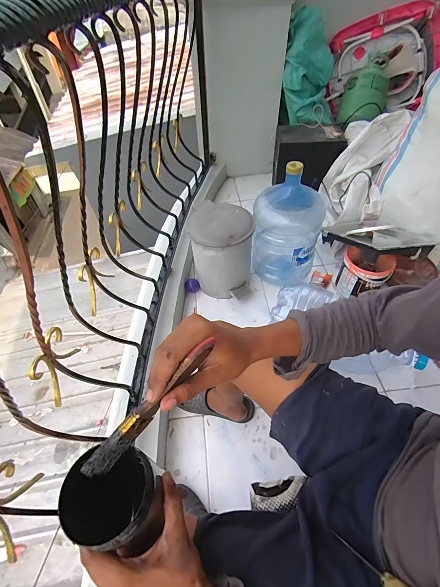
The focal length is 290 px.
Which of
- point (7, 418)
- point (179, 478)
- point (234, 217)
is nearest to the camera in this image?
point (179, 478)

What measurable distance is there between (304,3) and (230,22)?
0.405 metres

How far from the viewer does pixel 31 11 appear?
0.369 meters

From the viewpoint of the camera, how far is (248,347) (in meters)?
0.331

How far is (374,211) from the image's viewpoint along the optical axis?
1.288m

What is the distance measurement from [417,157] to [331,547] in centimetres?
136.0

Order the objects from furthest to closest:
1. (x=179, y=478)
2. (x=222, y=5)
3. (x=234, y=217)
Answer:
(x=222, y=5) > (x=234, y=217) > (x=179, y=478)

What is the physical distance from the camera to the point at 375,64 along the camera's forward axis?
5.571ft

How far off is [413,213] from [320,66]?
1.015 m

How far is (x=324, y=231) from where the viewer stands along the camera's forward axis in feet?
3.741

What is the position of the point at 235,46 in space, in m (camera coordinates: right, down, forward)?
(0.076, -1.186, 1.380)

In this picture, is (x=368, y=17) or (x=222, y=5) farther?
(x=368, y=17)

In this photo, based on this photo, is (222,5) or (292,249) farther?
(222,5)

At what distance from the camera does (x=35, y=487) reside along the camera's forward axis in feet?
5.776

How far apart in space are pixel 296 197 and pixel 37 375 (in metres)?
0.946

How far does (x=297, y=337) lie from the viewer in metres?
0.371

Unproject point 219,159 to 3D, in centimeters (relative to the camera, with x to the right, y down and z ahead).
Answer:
(-0.5, -83.9, 179.7)

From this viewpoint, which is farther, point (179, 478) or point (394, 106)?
point (394, 106)

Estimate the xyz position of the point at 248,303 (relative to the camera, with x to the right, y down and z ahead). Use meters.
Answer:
(0.118, 0.043, 1.192)

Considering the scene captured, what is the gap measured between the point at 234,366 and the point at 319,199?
962 millimetres

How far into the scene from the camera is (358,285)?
3.762 feet

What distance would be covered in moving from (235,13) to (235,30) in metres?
0.069

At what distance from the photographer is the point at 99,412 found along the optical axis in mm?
2068
